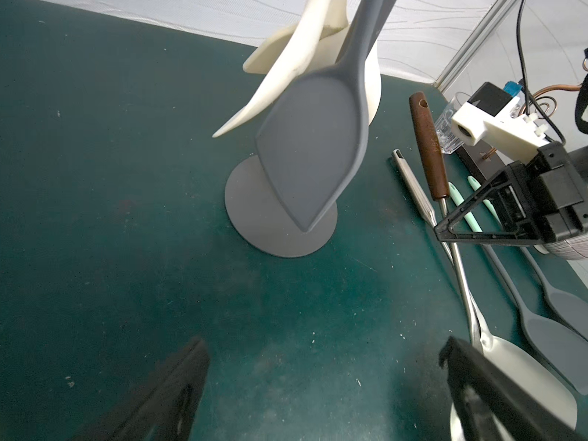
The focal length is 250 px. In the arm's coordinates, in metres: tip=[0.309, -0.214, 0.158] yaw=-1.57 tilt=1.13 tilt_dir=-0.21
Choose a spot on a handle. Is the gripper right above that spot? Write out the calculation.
Handle: at (424, 131)
Going straight down, the gripper lands at: (256, 378)
Error right in the picture ≈ 0.126 m
Error up in the picture ≈ 0.211 m
Picture right, in the arm's axes = (cos(yaw), sin(yaw)) = (cos(-1.57), sin(-1.57)) = (0.001, -1.000)
Picture up, in the arm's axes = (-sin(yaw), cos(yaw)) = (1.000, 0.001)
Move = error right * picture right + error up * picture up = 0.126 * (0.001, -1.000) + 0.211 * (1.000, 0.001) = (0.211, -0.126) m
New position = tip + move = (0.309, -0.214) + (0.211, -0.126) = (0.520, -0.340) m
Length of the move = sqrt(0.211^2 + (-0.126)^2) = 0.246 m
Lined up (within 0.02 m)? 0.246 >= 0.02, so no
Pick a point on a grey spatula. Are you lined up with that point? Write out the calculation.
Grey spatula: at (312, 136)
Going straight down, the gripper lands at: (256, 378)
Error right in the picture ≈ -0.009 m, ignoring height (the point only appears right of the landing spot because of the viewpoint)
Error up in the picture ≈ 0.118 m
Picture right, in the arm's axes = (cos(yaw), sin(yaw)) = (cos(-1.57), sin(-1.57)) = (0.001, -1.000)
Picture up, in the arm's axes = (-sin(yaw), cos(yaw)) = (1.000, 0.001)
Move = error right * picture right + error up * picture up = -0.009 * (0.001, -1.000) + 0.118 * (1.000, 0.001) = (0.118, 0.009) m
New position = tip + move = (0.309, -0.214) + (0.118, 0.009) = (0.427, -0.205) m
Length of the move = sqrt(0.118^2 + 0.009^2) = 0.118 m
Lined up (within 0.02 m)? 0.118 >= 0.02, so no
